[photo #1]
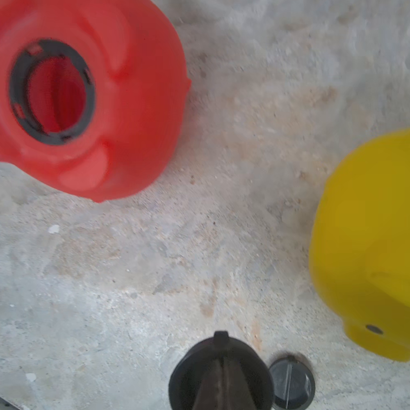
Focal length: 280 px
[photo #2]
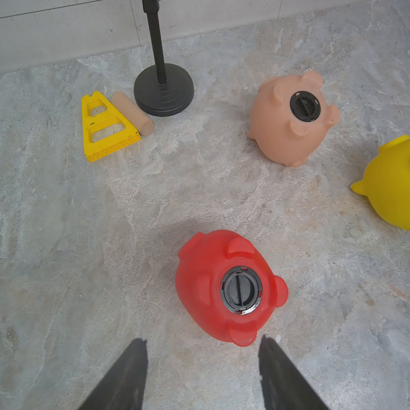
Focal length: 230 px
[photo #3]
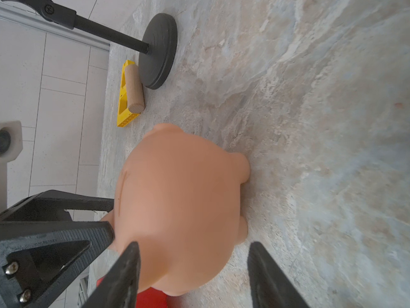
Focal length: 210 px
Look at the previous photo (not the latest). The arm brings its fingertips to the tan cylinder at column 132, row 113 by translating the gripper 4.8 in to the left, 2.2 in up and 14.2 in forward.
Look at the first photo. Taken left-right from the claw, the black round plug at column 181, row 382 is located 0.5 in to the left.
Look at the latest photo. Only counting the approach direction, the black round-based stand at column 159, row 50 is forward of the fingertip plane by 11.3 in.
